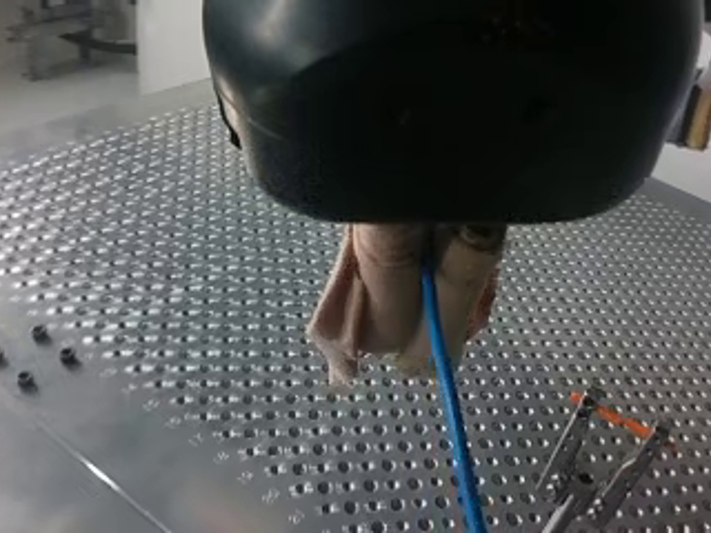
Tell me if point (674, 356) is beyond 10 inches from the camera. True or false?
True.
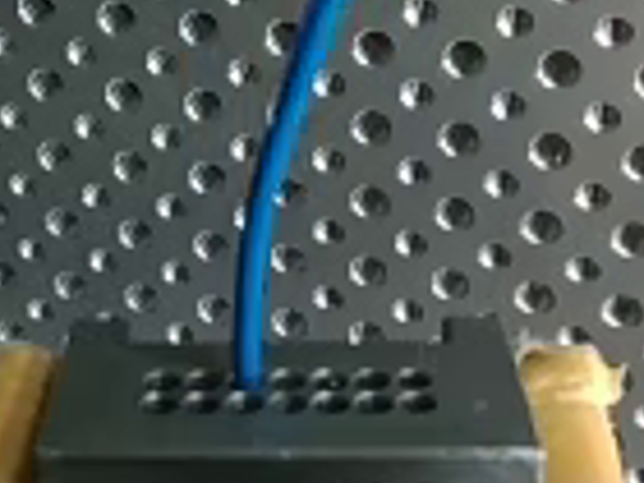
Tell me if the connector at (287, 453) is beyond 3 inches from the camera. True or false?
True.
